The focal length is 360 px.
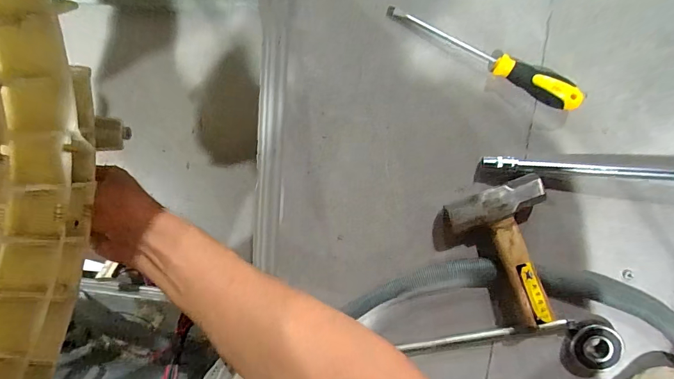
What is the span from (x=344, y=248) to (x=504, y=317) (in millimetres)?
218

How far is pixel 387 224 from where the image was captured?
47.8cm

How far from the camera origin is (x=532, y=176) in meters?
0.420

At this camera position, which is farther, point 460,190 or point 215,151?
point 215,151

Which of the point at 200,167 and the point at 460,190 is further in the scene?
the point at 200,167

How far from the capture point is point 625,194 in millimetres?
430

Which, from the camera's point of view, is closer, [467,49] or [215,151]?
[467,49]

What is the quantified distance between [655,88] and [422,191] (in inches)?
11.38

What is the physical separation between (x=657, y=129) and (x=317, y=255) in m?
0.445

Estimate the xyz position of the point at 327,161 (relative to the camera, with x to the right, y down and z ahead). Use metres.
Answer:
(-0.013, -0.038, 0.485)

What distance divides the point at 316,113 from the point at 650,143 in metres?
0.405

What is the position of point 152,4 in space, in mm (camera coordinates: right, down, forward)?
(-245, -246, 479)

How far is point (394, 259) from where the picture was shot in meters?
0.478

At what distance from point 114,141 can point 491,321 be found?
470mm

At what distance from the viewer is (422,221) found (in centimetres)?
46.8

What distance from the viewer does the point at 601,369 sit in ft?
1.448

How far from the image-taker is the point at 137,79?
1.681ft

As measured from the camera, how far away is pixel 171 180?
0.516 m

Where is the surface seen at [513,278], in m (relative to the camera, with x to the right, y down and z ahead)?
(0.206, 0.104, 0.421)

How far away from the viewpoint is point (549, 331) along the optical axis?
0.456 metres

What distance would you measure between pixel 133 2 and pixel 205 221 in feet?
1.009
